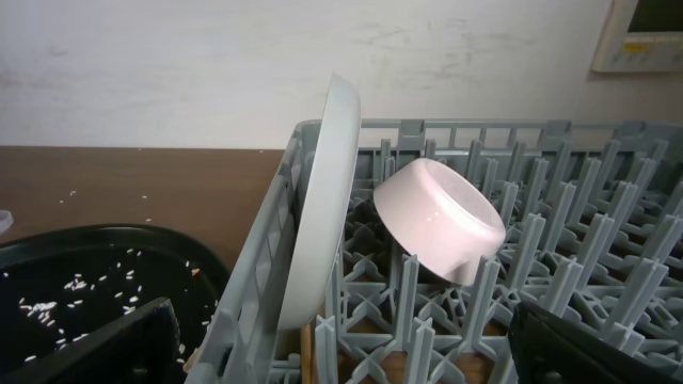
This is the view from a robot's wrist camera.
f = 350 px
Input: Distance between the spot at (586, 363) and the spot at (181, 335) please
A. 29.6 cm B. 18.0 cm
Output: A. 29.6 cm
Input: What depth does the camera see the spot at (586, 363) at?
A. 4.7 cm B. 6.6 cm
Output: B. 6.6 cm
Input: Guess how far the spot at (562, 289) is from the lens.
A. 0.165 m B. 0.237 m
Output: B. 0.237 m
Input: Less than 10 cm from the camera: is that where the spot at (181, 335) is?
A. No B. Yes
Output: A. No
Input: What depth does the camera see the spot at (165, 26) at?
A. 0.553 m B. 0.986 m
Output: A. 0.553 m
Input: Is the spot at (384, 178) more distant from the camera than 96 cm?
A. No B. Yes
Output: A. No
